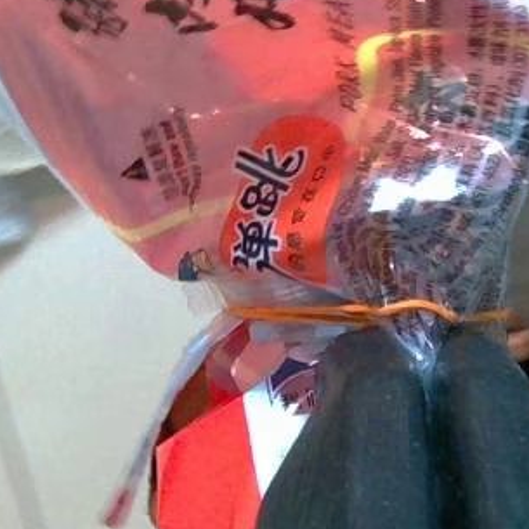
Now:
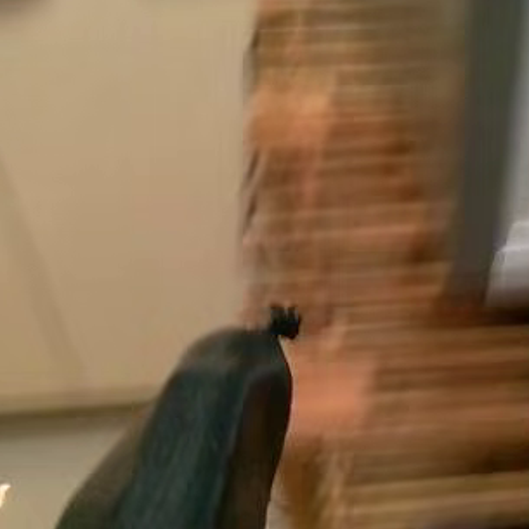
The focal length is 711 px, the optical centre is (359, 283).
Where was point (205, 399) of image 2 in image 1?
on the gripper
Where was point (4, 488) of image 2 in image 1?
out of view
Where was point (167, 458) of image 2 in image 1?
on the gripper
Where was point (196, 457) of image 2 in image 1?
on the gripper
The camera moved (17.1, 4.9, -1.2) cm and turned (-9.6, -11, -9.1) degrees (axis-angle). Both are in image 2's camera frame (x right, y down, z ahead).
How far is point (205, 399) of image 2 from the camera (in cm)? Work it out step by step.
Match in image 1: it moves with the camera, so can't triangulate
Estimated depth: about 7.0 cm
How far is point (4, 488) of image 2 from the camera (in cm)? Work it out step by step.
Match in image 1: out of view, so can't triangulate
Estimated depth: about 96.7 cm
